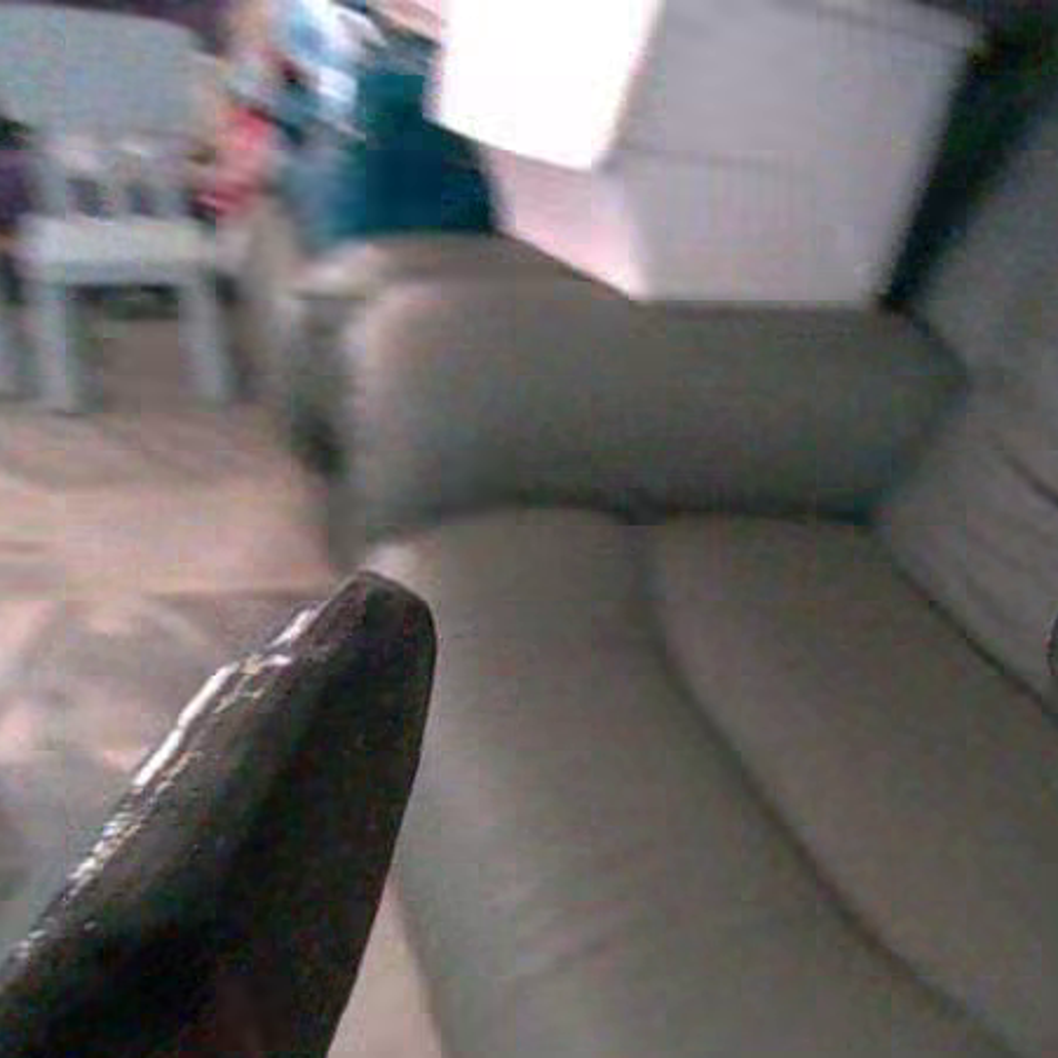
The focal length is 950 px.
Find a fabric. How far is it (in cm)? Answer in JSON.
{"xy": [643, 960], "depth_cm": 46.7}
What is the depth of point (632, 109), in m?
0.81
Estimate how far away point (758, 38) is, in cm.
83.6
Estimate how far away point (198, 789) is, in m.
0.06
